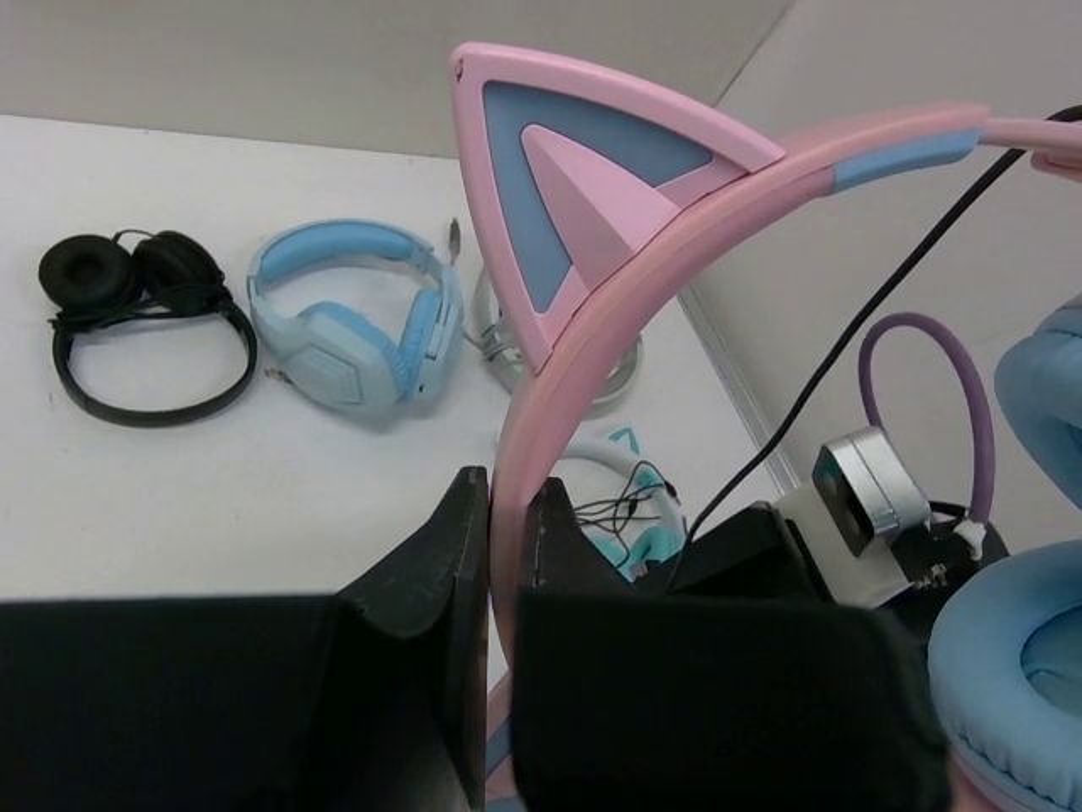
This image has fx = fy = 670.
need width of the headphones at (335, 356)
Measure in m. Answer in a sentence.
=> The headphones at (335, 356) measures 0.177 m across.
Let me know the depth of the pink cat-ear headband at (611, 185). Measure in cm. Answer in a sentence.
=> The pink cat-ear headband at (611, 185) is at a depth of 10.2 cm.
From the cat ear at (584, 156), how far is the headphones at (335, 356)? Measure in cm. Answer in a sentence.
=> The direct distance between the cat ear at (584, 156) and the headphones at (335, 356) works out to 47.4 cm.
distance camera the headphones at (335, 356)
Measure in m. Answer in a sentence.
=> Along the camera's viewing axis, the headphones at (335, 356) is 0.542 m out.
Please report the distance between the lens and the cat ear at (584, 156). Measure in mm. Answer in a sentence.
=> From the lens, the cat ear at (584, 156) is about 101 mm away.
